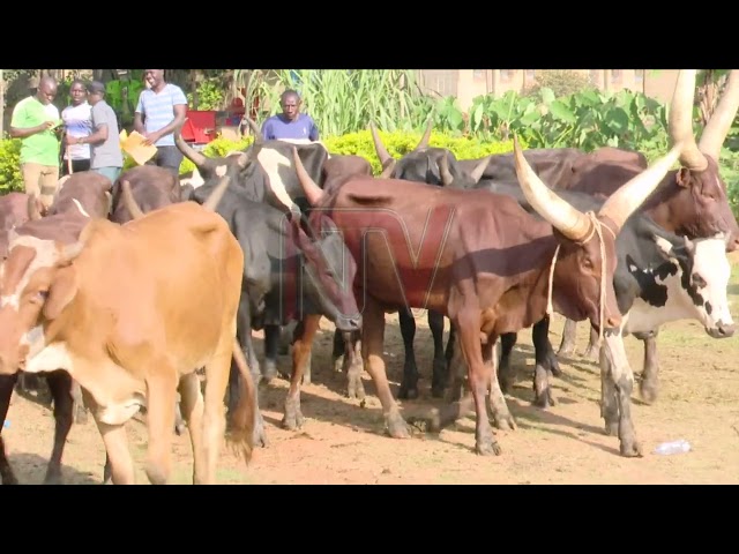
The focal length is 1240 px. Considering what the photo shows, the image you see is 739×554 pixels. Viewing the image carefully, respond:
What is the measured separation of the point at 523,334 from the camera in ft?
39.9

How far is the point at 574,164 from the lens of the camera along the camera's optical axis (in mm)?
10773

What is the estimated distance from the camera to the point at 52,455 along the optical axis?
23.3ft

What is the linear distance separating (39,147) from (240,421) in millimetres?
5845

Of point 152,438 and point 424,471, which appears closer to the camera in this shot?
point 152,438

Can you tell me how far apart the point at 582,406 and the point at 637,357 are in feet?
5.71

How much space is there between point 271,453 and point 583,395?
9.55 ft

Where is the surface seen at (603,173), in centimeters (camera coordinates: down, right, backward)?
(-85, 193, -1028)

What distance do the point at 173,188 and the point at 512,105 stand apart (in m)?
9.85

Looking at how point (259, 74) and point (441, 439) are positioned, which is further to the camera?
point (259, 74)

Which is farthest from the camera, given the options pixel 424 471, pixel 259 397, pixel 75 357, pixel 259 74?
pixel 259 74

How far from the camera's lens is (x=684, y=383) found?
9.91 m

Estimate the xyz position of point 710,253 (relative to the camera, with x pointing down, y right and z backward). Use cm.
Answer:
(-16, 235, -857)

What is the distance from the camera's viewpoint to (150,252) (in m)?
5.98

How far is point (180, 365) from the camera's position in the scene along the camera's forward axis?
608cm

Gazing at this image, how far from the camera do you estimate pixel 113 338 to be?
5582mm

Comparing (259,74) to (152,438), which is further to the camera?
(259,74)

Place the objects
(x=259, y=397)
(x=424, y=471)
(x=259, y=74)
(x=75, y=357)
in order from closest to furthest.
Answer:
(x=75, y=357) < (x=424, y=471) < (x=259, y=397) < (x=259, y=74)

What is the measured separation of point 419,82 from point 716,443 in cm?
1124

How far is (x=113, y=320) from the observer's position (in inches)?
220

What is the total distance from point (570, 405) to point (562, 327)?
285 cm

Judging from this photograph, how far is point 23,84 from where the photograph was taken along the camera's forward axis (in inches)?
1123

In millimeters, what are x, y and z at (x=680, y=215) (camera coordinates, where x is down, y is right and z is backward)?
(-469, 2365, -9453)
